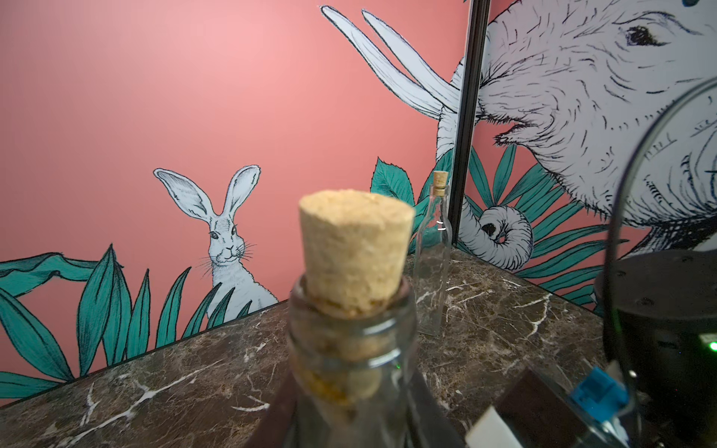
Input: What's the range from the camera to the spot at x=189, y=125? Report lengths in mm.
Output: Depth: 414 mm.
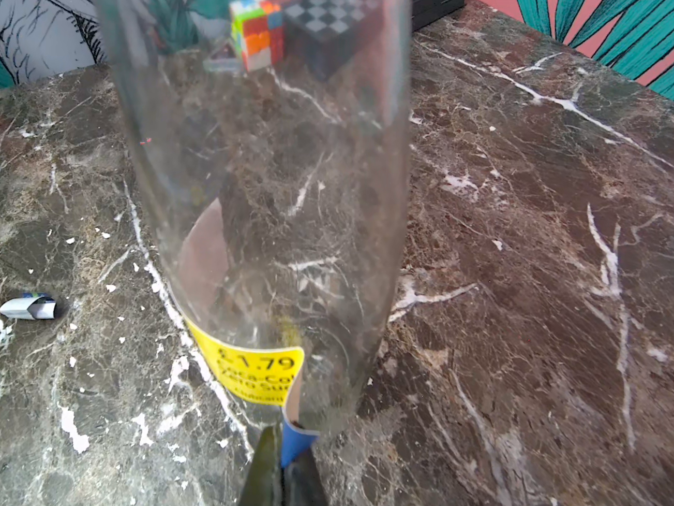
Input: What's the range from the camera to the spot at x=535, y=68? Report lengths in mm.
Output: Depth: 422 mm.
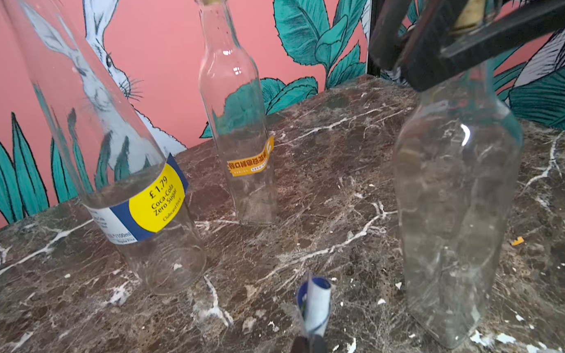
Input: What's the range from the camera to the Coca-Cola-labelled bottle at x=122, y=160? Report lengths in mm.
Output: Depth: 233 mm.
